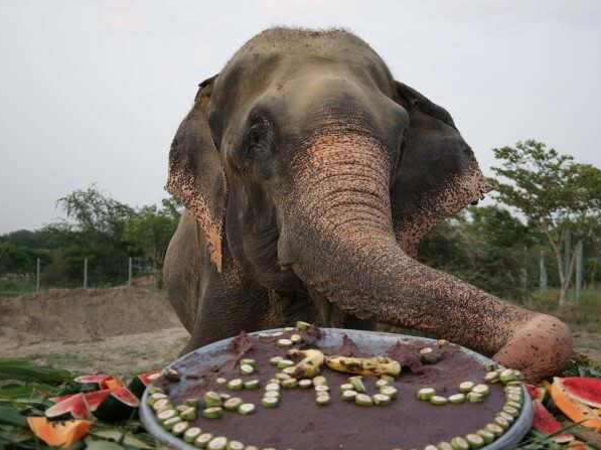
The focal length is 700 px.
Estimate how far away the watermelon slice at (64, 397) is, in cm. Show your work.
Edges: (49, 400), (77, 394)
Real span ~ 8.9 cm
Apparent span = sqrt((77 - 49)**2 + (400 - 394)**2) = 29 px
Distance from the camera = focal length * real span / apparent span = 700 * 8.9 / 29 = 214.8 cm
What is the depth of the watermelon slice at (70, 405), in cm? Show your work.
Edges: (44, 414), (91, 413)
Real span ~ 13.1 cm
Apparent span = sqrt((91 - 44)**2 + (414 - 413)**2) = 47 px
Distance from the camera = focal length * real span / apparent span = 700 * 13.1 / 47 = 195.1 cm
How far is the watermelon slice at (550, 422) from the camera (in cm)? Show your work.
Edges: (532, 400), (571, 441)
Real span ~ 16.4 cm
Apparent span = sqrt((571 - 532)**2 + (441 - 400)**2) = 57 px
Distance from the camera = focal length * real span / apparent span = 700 * 16.4 / 57 = 201.4 cm
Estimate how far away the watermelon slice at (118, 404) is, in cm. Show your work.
Edges: (126, 387), (103, 421)
Real span ~ 11.8 cm
Apparent span = sqrt((126 - 103)**2 + (421 - 387)**2) = 41 px
Distance from the camera = focal length * real span / apparent span = 700 * 11.8 / 41 = 201.5 cm
